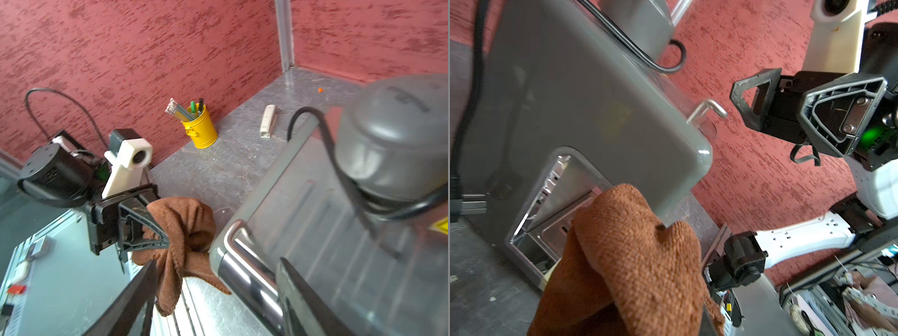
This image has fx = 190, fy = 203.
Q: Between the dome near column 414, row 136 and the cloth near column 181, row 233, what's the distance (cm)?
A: Roughly 20.1cm in a straight line.
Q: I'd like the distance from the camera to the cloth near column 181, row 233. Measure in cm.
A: That's 21.0cm.
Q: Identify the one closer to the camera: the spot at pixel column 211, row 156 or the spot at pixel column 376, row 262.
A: The spot at pixel column 376, row 262 is the nearer one.
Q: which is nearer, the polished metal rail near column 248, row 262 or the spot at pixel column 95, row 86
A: Should be the polished metal rail near column 248, row 262.
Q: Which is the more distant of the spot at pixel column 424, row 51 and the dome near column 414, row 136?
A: The spot at pixel column 424, row 51.
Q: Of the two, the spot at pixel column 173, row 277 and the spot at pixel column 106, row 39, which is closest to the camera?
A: The spot at pixel column 173, row 277 is in front.
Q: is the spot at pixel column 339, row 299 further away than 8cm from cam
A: Yep
